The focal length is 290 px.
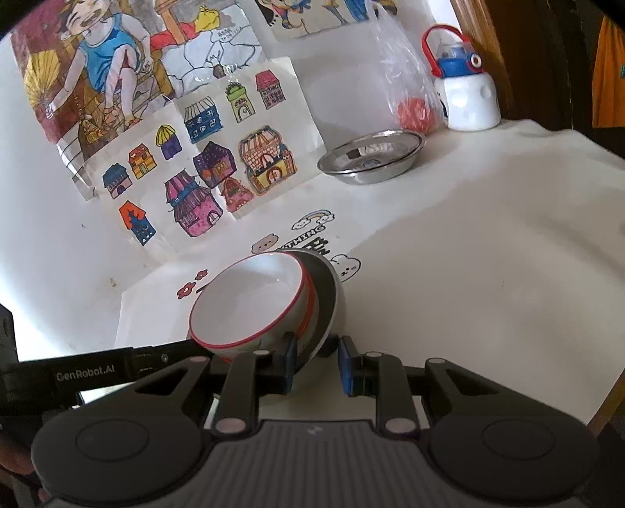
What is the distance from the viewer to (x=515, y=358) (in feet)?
0.47

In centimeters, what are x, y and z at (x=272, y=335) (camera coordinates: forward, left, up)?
(14.0, 2.2, -3.2)

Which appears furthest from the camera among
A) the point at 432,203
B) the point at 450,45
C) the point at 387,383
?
the point at 450,45

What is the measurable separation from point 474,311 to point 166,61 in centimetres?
49.8

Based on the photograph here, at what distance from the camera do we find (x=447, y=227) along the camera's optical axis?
258 mm

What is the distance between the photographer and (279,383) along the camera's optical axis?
91 mm

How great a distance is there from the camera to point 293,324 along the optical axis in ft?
0.47

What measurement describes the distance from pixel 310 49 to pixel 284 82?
75mm

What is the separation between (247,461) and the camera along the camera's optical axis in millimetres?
44

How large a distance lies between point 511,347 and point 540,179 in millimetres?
226

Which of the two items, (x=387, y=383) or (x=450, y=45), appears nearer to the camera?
(x=387, y=383)

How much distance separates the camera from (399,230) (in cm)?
28.5

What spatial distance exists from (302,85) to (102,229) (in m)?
0.41

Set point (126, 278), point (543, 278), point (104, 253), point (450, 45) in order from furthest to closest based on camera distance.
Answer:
point (126, 278), point (104, 253), point (450, 45), point (543, 278)

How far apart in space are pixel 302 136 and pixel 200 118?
16.9 centimetres

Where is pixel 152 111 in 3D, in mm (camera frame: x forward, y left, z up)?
(338, 249, 243)

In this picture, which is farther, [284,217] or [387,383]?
[284,217]

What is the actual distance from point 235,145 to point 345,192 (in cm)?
19.4

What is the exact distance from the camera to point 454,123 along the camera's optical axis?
1.339ft

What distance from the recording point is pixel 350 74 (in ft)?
1.36

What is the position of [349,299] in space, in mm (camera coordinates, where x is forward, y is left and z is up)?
(242, -28, -24)

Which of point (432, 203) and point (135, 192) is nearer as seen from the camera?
point (432, 203)

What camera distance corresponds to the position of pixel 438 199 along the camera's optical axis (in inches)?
11.72
